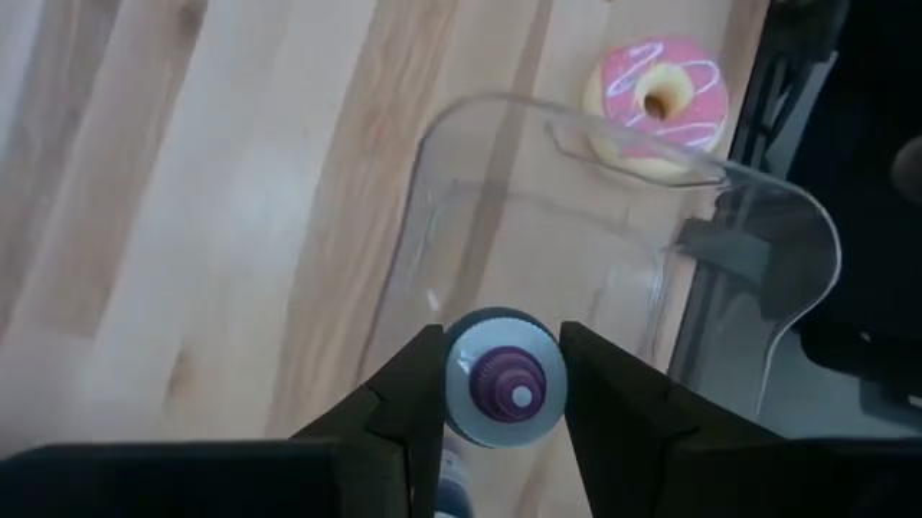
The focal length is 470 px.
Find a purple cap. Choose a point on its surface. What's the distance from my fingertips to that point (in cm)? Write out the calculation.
Where the fingertips would meet: pixel (507, 344), depth ≈ 11.0 cm
Purple cap: pixel (507, 374), depth ≈ 9.1 cm
Ahead = object depth − fingertip depth = 9.1 − 11.0 = -1.9 cm
Right of the fingertips ≈ -0.2 cm
Down from the fingertips ≈ 0.3 cm
Total distance = √(ahead² + right² + down²) = √((-1.9)² + (-0.2)² + 0.3²) = 1.9 cm
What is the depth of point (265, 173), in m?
0.263
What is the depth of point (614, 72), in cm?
25.4
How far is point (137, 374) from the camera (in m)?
0.255
